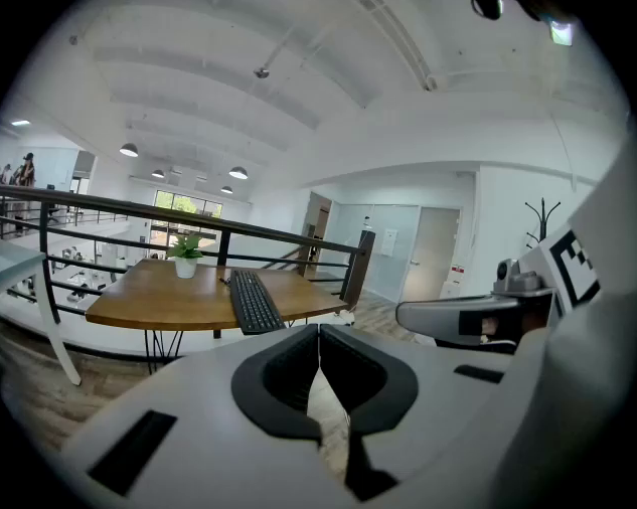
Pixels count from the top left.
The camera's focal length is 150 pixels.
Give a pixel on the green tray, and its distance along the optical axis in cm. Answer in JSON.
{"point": null, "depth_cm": null}

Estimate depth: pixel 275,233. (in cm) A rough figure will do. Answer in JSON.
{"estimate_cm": 112}

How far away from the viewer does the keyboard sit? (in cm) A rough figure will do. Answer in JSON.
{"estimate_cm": 52}

